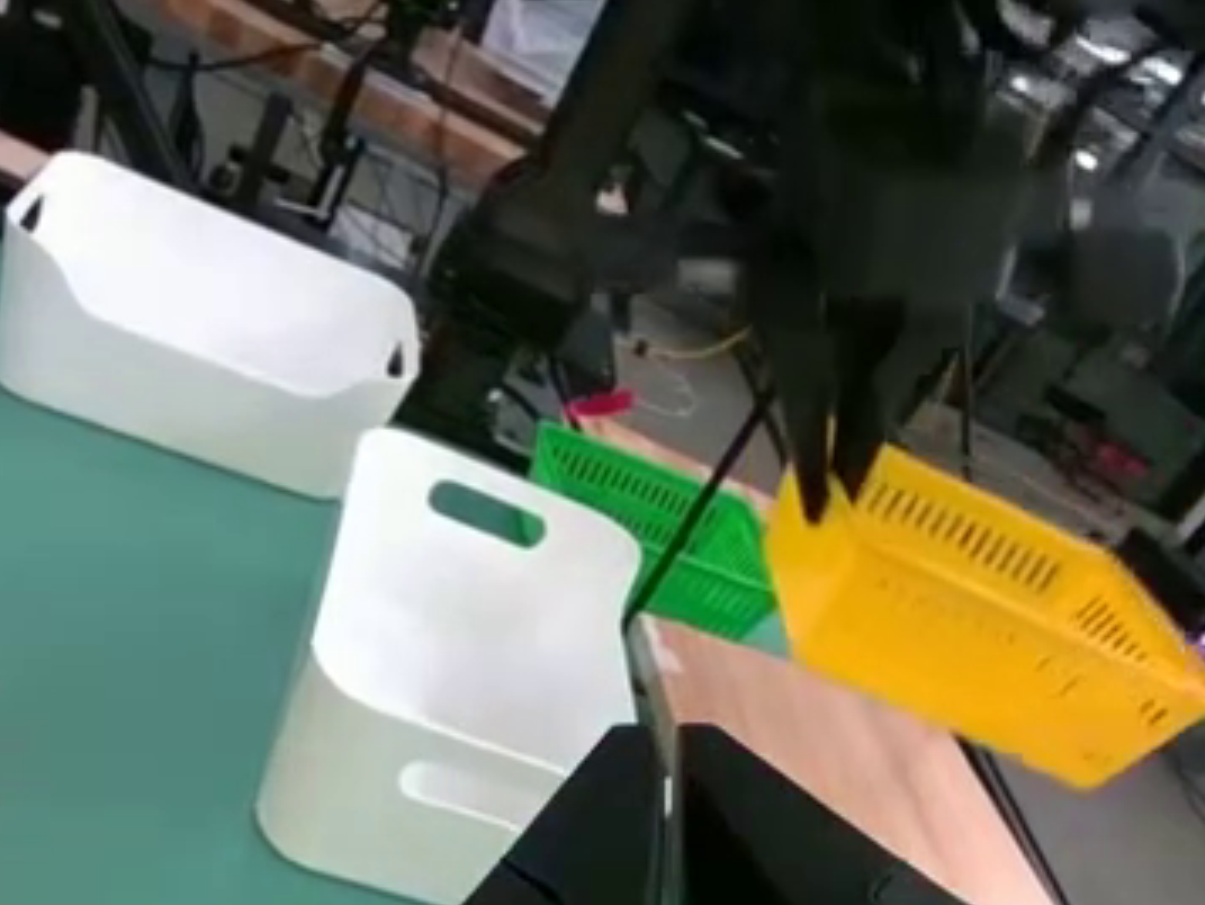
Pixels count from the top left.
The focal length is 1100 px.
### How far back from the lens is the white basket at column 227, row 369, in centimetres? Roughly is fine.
~50 centimetres

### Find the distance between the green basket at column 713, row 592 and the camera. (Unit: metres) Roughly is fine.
~0.58 metres

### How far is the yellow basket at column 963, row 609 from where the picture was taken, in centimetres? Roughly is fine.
~36 centimetres

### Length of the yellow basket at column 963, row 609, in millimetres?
~162 millimetres

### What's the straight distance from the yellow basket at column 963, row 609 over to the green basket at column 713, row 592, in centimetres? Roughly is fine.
~23 centimetres

